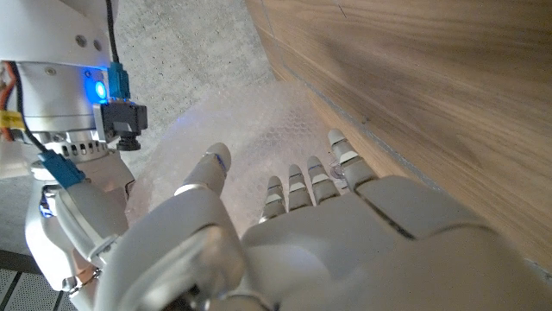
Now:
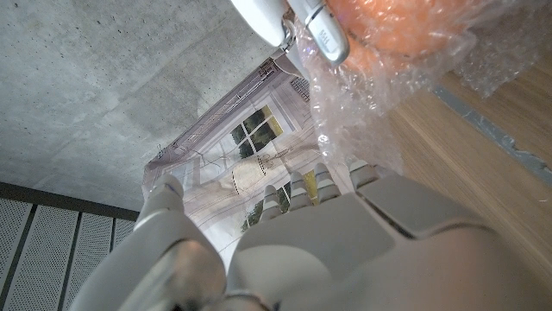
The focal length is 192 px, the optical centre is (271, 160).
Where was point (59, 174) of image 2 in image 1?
hidden
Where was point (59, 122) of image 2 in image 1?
hidden
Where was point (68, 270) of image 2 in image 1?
out of view
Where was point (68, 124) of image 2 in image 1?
hidden
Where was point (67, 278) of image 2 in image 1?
out of view
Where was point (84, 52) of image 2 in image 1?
hidden
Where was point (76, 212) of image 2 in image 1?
hidden
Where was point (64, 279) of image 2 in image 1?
out of view
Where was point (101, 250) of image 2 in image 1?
out of view
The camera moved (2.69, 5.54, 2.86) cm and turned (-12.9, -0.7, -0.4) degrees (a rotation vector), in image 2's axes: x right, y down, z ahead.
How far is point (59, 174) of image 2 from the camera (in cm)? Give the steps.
Same point in image 1: hidden, so can't triangulate
Depth by eye ~ 103.0 cm
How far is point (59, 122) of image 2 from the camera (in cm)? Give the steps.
Same point in image 1: hidden, so can't triangulate
Depth by eye ~ 84.2 cm
